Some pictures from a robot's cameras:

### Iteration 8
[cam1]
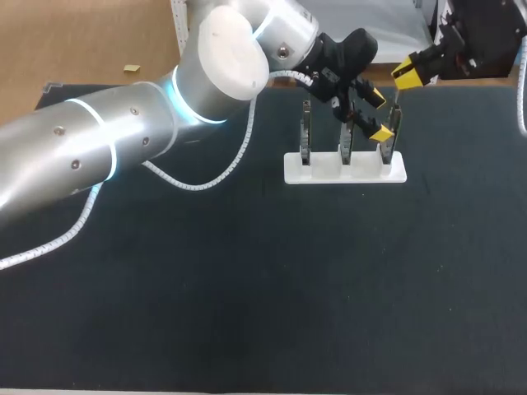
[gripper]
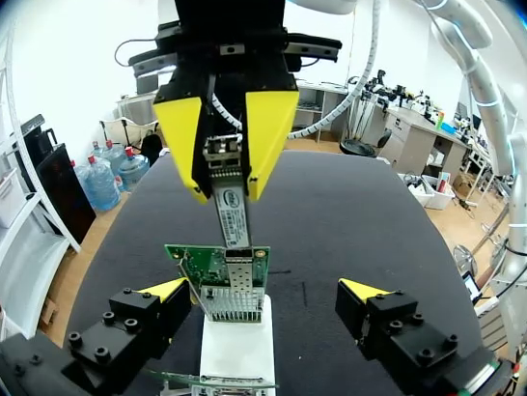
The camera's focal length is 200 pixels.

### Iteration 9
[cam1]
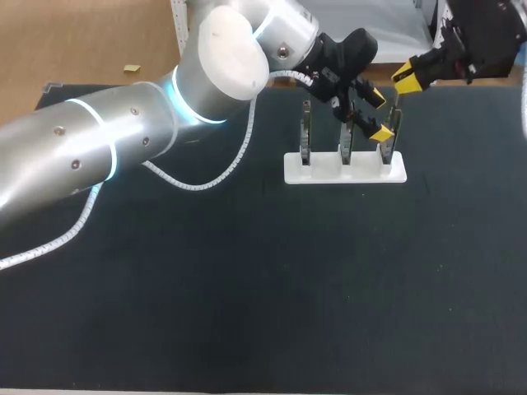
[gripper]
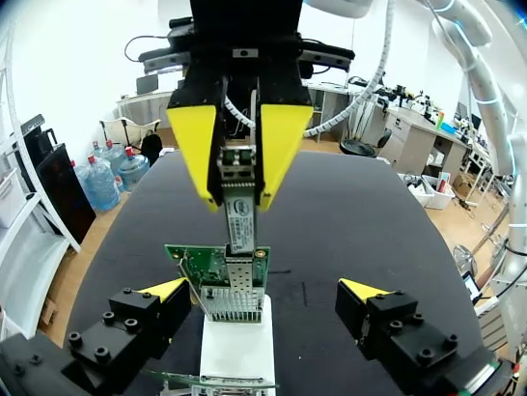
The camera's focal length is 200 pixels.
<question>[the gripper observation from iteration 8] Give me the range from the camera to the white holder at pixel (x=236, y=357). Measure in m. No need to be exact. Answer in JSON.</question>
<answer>{"answer_m": 0.16}</answer>
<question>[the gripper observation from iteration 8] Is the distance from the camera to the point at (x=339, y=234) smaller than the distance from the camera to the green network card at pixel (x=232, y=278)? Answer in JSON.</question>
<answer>{"answer": false}</answer>
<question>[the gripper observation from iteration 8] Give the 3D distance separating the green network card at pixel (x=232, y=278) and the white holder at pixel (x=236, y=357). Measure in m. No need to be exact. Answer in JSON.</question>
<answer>{"answer_m": 0.11}</answer>
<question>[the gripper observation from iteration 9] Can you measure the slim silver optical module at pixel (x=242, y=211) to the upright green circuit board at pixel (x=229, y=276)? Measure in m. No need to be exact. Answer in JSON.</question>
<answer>{"answer_m": 0.06}</answer>
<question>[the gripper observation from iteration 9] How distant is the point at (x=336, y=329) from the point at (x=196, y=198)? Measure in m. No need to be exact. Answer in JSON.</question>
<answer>{"answer_m": 0.33}</answer>
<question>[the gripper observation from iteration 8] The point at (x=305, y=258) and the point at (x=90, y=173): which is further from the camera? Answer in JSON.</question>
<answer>{"answer": "point at (x=90, y=173)"}</answer>
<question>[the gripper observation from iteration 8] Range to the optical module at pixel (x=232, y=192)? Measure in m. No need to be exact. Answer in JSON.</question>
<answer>{"answer_m": 0.10}</answer>
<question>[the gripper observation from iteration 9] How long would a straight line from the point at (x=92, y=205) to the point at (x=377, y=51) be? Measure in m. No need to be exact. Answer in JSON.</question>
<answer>{"answer_m": 3.75}</answer>
